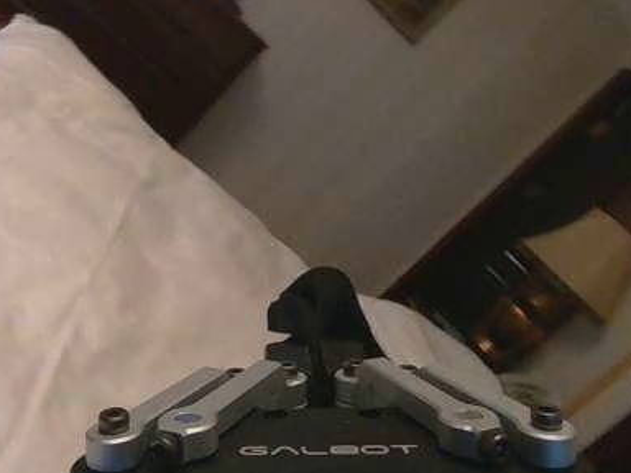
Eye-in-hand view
[INFO] point (623, 18) depth (from camera) (meters): 3.53
[INFO] viewer distance to point (365, 222) (meters): 3.76
[INFO] distance camera to point (482, 344) (meters): 2.62
